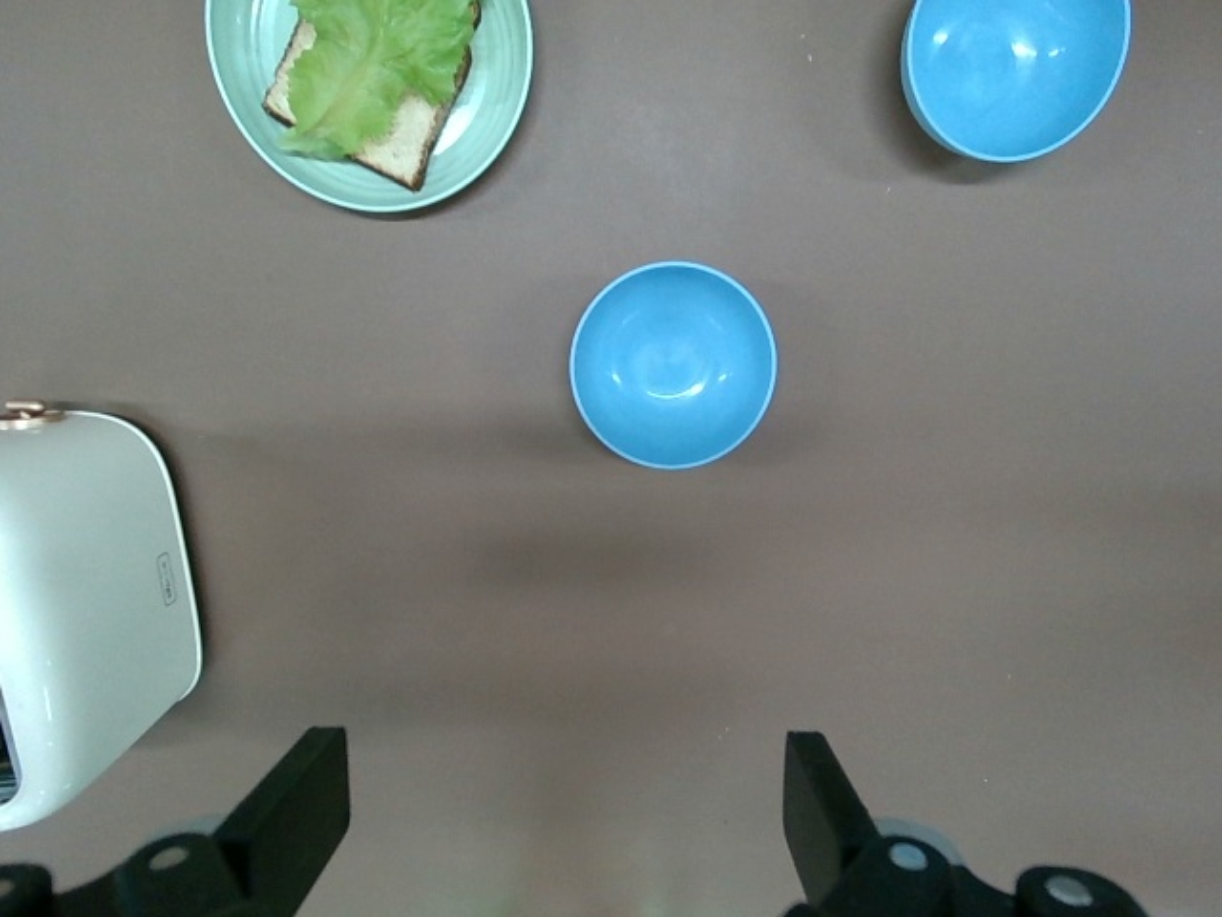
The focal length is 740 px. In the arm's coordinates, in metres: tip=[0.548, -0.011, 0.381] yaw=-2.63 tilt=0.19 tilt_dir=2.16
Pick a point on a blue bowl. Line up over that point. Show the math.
Blue bowl: at (673, 362)
Where the gripper would land: (592, 422)
Offset right in the picture: about 0.056 m
Offset up in the picture: about 0.034 m
Picture right, in the arm's axes = (cos(yaw), sin(yaw)) = (cos(-2.63), sin(-2.63)) = (-0.872, -0.490)
Picture up, in the arm's axes = (-sin(yaw), cos(yaw)) = (0.490, -0.872)
Move = offset right * picture right + offset up * picture up = 0.056 * (-0.872, -0.490) + 0.034 * (0.490, -0.872) = (-0.032, -0.057) m
Goal = tip + move = (0.548, -0.011) + (-0.032, -0.057) = (0.516, -0.068) m
Length of the move = sqrt((-0.032)^2 + (-0.057)^2) = 0.065 m
Already lined up (within 0.02 m)? 0.065 >= 0.02, so no
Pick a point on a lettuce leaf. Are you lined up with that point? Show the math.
Lettuce leaf: at (379, 52)
Where the gripper would land: (592, 422)
Offset right in the picture: about -0.125 m
Offset up in the picture: about 0.227 m
Picture right, in the arm's axes = (cos(yaw), sin(yaw)) = (cos(-2.63), sin(-2.63)) = (-0.872, -0.490)
Picture up, in the arm's axes = (-sin(yaw), cos(yaw)) = (0.490, -0.872)
Move = offset right * picture right + offset up * picture up = -0.125 * (-0.872, -0.490) + 0.227 * (0.490, -0.872) = (0.220, -0.137) m
Goal = tip + move = (0.548, -0.011) + (0.220, -0.137) = (0.768, -0.148) m
Length of the move = sqrt(0.220^2 + (-0.137)^2) = 0.259 m
Lined up (within 0.02 m)? 0.259 >= 0.02, so no
